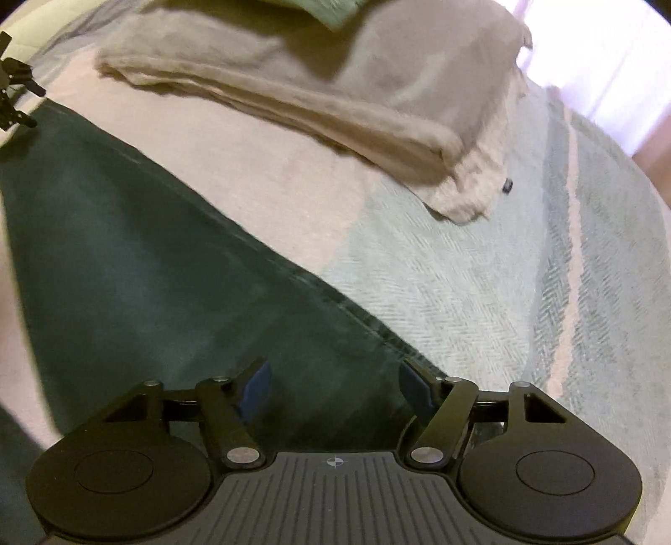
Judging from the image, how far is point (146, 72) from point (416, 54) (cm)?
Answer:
39.5 cm
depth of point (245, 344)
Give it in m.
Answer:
0.223 m
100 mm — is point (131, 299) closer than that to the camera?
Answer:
No
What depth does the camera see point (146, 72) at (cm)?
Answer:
34.7 cm
